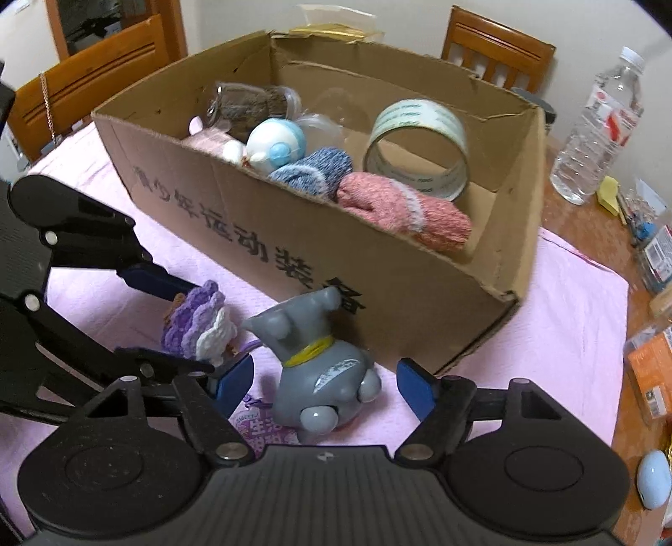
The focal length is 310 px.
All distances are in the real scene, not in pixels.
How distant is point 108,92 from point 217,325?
650 mm

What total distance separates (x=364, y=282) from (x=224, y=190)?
0.07 m

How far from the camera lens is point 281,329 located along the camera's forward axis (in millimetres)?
126

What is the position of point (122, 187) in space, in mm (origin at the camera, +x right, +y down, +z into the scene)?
(-209, -103, 261)

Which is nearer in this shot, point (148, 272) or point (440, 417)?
point (440, 417)

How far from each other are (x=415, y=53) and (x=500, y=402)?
0.28 m

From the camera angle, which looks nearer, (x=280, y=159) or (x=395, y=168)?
(x=280, y=159)

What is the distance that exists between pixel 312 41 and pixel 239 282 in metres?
0.26

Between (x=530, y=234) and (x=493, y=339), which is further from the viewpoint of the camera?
(x=493, y=339)

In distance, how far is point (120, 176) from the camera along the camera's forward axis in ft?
0.71

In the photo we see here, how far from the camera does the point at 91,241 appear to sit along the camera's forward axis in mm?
129

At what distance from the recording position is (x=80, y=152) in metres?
0.30

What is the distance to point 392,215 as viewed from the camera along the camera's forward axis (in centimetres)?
17.2

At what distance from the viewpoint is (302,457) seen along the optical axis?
0.05 metres

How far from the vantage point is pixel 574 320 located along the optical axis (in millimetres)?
198

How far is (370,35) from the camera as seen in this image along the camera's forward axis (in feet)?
1.16

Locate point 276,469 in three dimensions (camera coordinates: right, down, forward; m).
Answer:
(-0.009, 0.033, 0.050)

